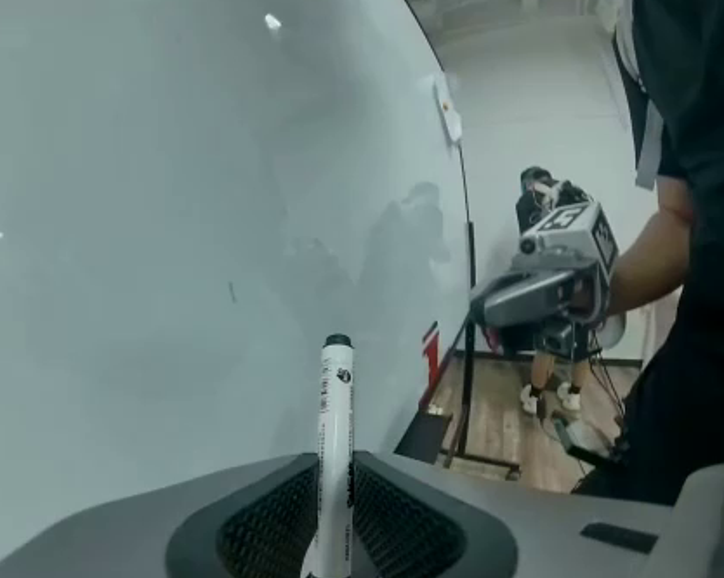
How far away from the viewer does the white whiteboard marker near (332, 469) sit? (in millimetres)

96 millimetres

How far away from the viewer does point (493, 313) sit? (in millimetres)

206 millimetres

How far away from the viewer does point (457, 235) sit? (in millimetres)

726 millimetres

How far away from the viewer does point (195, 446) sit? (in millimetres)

82 millimetres

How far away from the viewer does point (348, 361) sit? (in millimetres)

118 millimetres

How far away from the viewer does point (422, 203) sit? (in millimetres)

396 millimetres

